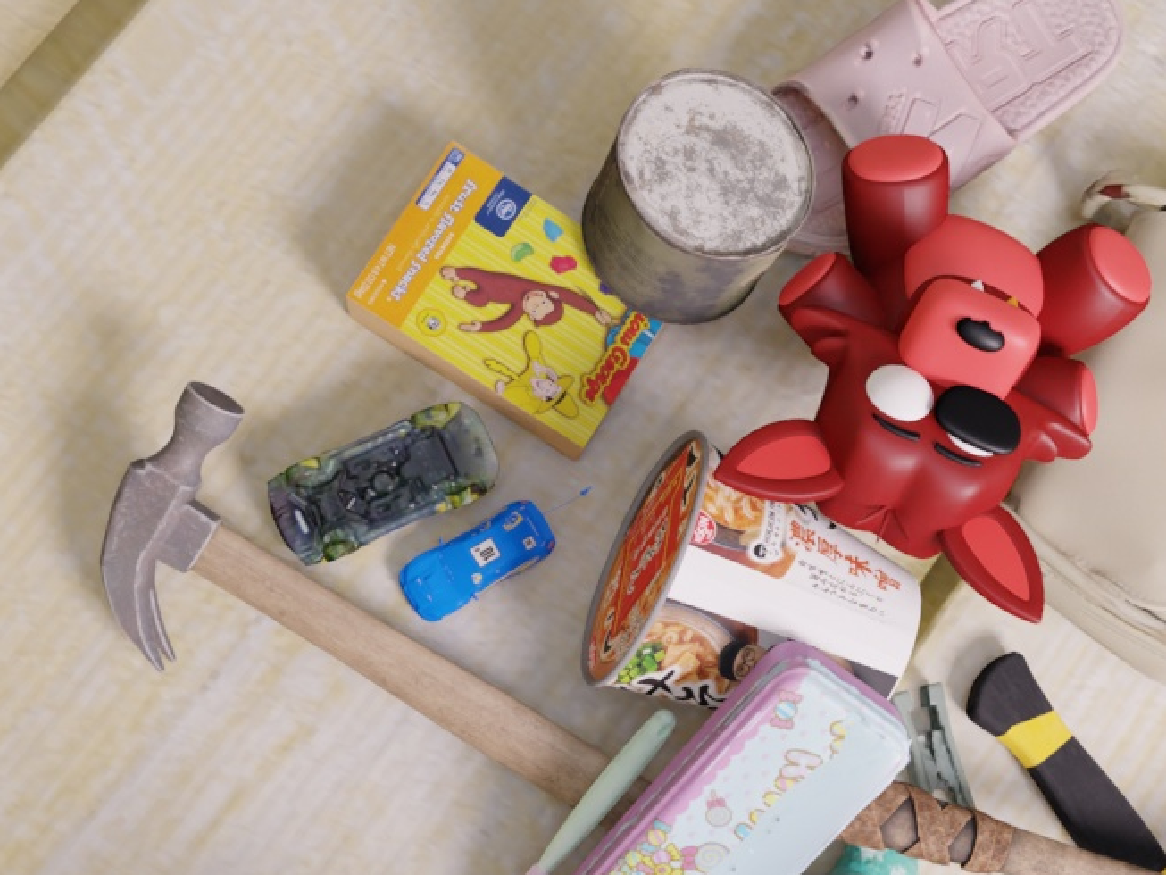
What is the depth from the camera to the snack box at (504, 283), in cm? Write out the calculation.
Edge pixels: (394, 223), (629, 380)
Physical size across the view ≈ 13.3 cm
Size in pixels = sqrt((629 - 394)^2 + (380 - 223)^2) = 283 px
Focal length ≈ 1640 px
Depth = focal length * physical size / size in pixels = 1640 * 13.3 / 283 = 77.1 cm
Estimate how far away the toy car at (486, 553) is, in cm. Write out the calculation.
Edge pixels: (405, 598), (546, 514)
Physical size across the view ≈ 7.5 cm
Size in pixels = sqrt((546 - 405)^2 + (598 - 514)^2) = 164 px
Depth = focal length * physical size / size in pixels = 1640 * 7.5 / 164 = 75.0 cm
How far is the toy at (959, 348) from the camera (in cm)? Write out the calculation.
Edge pixels: (929, 139), (766, 500)
Physical size across the view ≈ 17.7 cm
Size in pixels = sqrt((929 - 766)^2 + (500 - 139)^2) = 396 px
Depth = focal length * physical size / size in pixels = 1640 * 17.7 / 396 = 73.3 cm
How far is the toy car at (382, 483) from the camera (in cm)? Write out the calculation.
Edge pixels: (277, 528), (489, 437)
Physical size across the view ≈ 10.6 cm
Size in pixels = sqrt((489 - 277)^2 + (528 - 437)^2) = 231 px
Depth = focal length * physical size / size in pixels = 1640 * 10.6 / 231 = 75.3 cm
